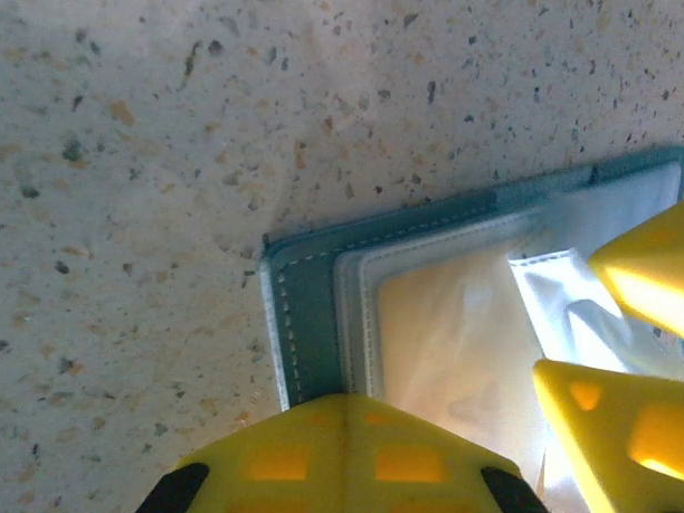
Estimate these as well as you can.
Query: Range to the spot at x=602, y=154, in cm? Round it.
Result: 13 centimeters
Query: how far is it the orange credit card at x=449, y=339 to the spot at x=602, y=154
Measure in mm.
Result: 78 millimeters
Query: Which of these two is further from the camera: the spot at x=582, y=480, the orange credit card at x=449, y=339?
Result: the orange credit card at x=449, y=339
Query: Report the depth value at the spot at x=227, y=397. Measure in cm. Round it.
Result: 8 centimeters
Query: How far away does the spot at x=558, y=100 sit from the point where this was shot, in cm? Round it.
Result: 11 centimeters
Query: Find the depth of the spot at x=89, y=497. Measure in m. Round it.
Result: 0.07 meters
